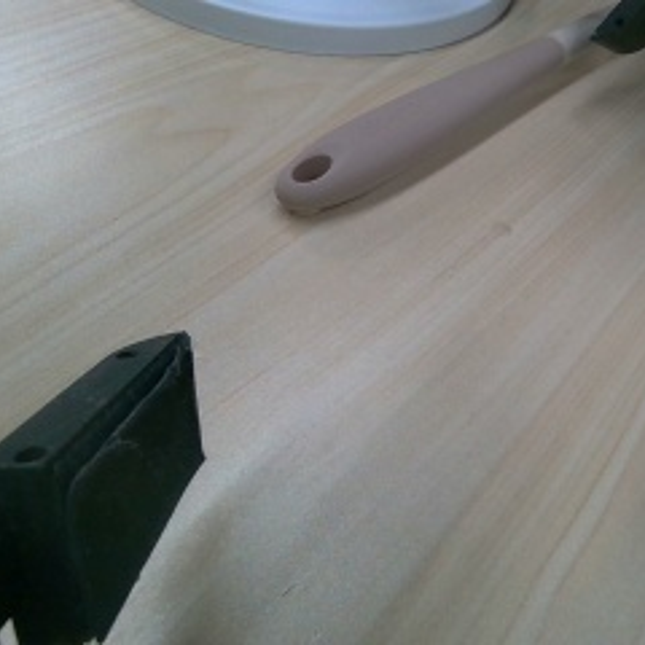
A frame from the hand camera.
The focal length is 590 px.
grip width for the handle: 20 mm.
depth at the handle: 182 mm.
